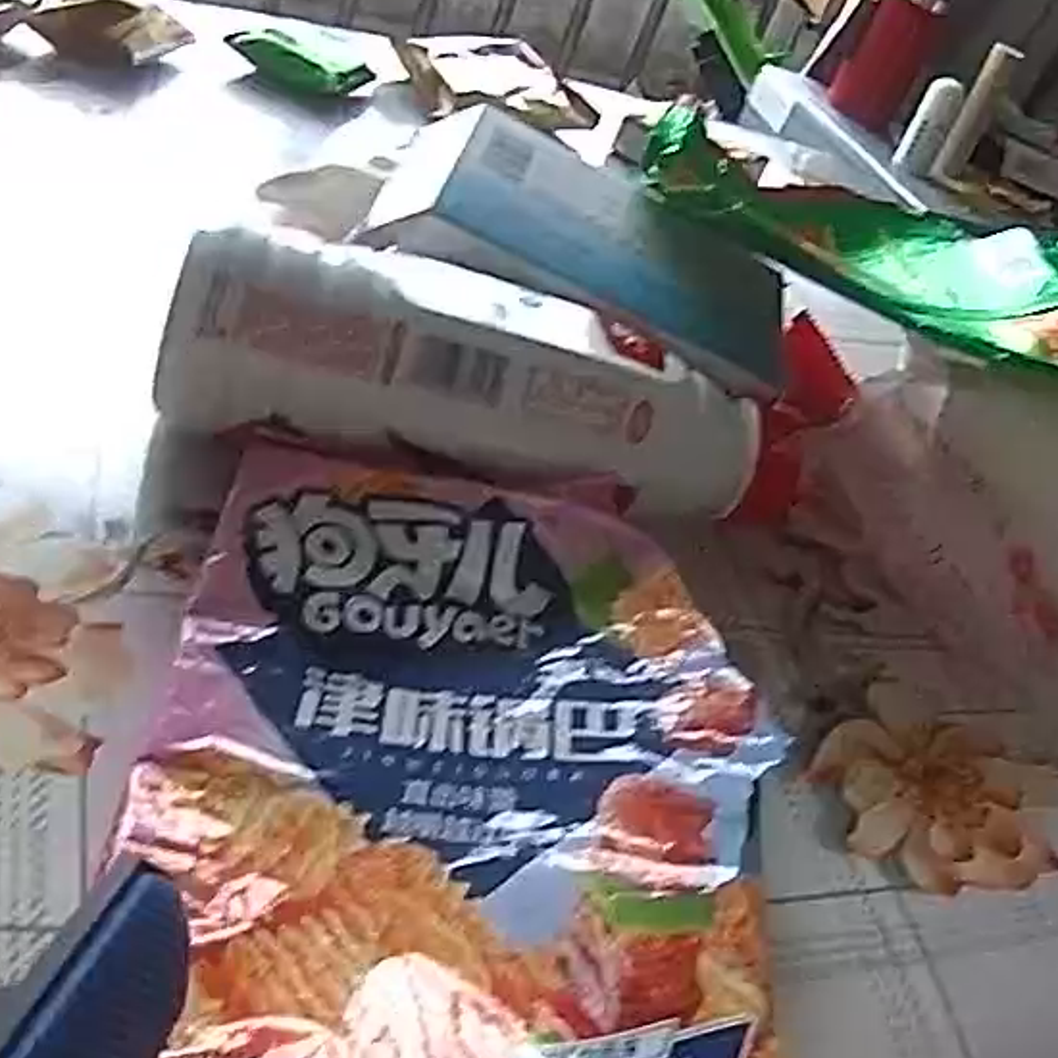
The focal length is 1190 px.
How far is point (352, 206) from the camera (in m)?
0.395
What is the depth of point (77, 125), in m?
0.461
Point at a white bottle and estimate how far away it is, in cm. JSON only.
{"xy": [441, 366], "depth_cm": 32.1}
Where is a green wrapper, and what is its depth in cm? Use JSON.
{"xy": [957, 277], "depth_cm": 48.5}
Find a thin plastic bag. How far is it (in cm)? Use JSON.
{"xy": [941, 512], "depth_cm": 38.3}
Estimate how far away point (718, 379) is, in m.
0.389
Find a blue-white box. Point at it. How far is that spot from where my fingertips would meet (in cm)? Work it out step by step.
Where the fingertips would meet: pixel (649, 861), depth ≈ 13.1 cm
Blue-white box: pixel (593, 220), depth ≈ 39.2 cm
Forward = object depth − fingertip depth = 39.2 − 13.1 = 26.1 cm
Right of the fingertips ≈ -1.9 cm
Down from the fingertips ≈ -14.8 cm
Straight-line distance = √(forward² + right² + down²) = √(26.1² + (-1.9)² + (-14.8)²) = 30.1 cm
